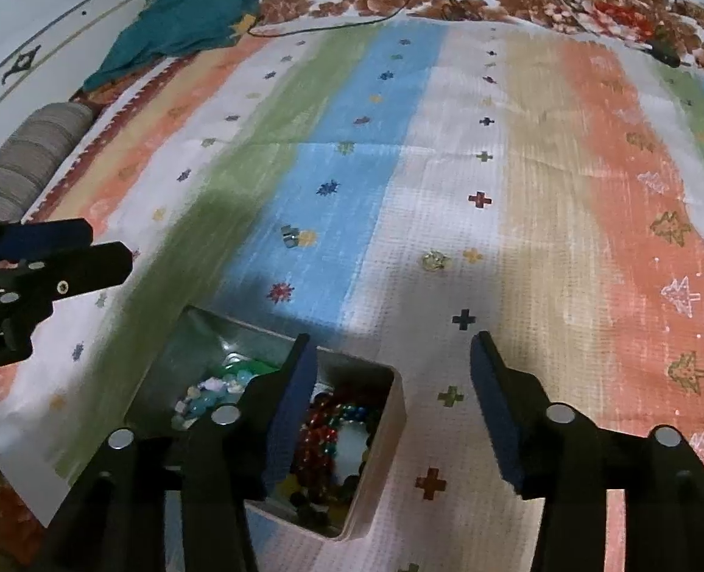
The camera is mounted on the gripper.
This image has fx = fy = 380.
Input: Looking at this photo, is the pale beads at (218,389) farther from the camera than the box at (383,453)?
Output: Yes.
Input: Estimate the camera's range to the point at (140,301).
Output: 30.7 cm or so.
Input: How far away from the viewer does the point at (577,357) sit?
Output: About 22.1 cm.
